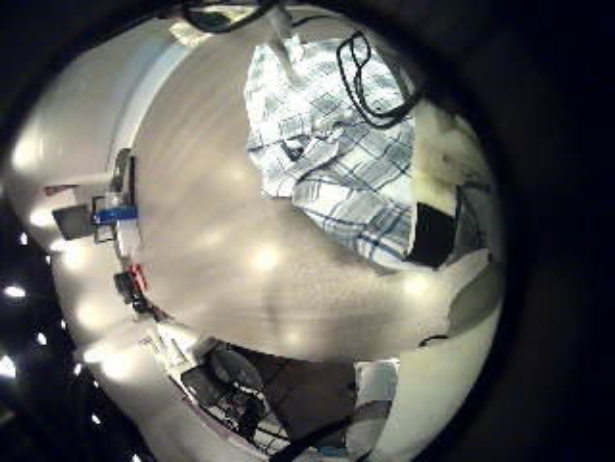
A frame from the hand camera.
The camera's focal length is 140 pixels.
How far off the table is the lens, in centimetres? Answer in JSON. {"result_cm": 20.2}
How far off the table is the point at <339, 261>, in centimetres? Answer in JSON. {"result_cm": 0.0}
